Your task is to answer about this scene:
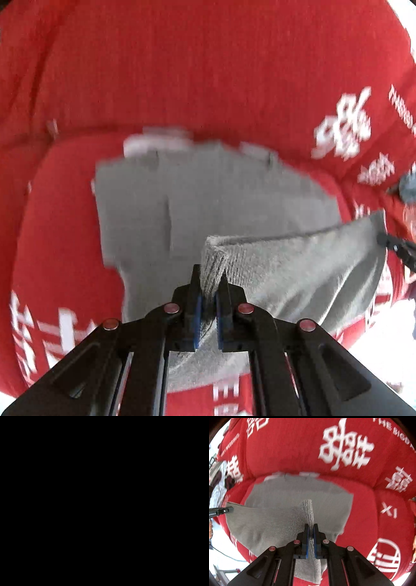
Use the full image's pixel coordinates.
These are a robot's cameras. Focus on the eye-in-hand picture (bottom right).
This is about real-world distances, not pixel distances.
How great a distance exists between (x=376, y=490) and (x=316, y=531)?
13.75 inches

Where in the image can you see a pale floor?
(224, 549)

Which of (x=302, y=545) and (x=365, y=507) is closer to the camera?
(x=302, y=545)

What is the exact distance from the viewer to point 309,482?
0.298 metres

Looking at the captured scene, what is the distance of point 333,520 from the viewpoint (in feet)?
0.694

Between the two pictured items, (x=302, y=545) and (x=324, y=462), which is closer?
(x=302, y=545)

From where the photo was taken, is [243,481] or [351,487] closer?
[351,487]

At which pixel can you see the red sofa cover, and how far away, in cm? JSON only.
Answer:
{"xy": [358, 508], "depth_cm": 22.4}

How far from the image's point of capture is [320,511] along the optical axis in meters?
0.232

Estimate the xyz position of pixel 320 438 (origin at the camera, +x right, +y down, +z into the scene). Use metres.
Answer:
(0.030, -0.201, 0.174)

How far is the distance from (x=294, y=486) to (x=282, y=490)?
49 millimetres

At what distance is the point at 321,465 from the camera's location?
0.899 ft

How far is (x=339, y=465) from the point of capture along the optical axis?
0.814ft

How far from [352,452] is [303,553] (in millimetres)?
280

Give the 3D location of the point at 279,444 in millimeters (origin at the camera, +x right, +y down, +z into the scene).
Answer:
(-109, -222, 212)

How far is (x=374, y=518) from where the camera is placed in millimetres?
206

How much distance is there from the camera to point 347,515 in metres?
0.214

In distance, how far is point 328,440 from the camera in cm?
17.5

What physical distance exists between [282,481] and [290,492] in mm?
82
